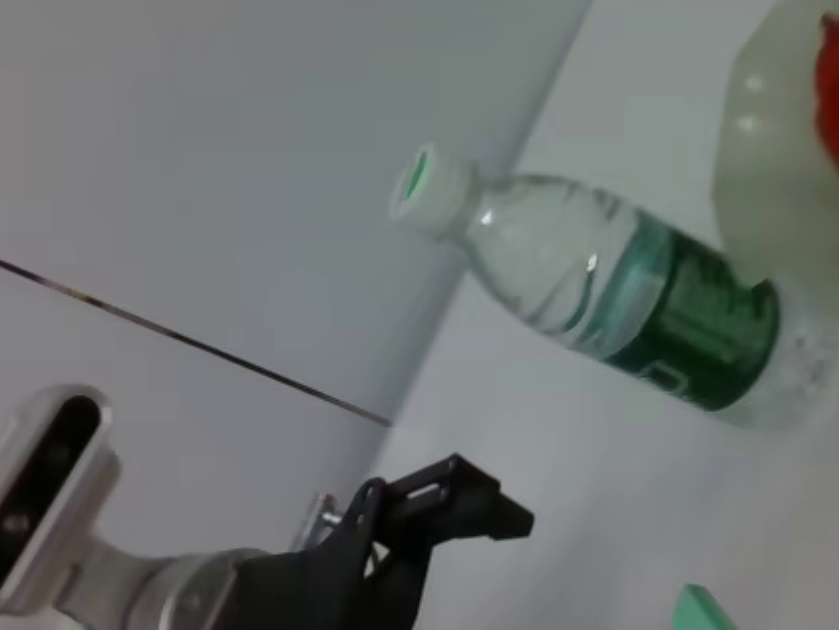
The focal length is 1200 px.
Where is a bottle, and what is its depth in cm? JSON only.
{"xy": [583, 267], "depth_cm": 43.2}
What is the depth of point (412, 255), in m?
0.883
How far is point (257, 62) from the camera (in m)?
0.833
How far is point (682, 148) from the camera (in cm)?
66.3
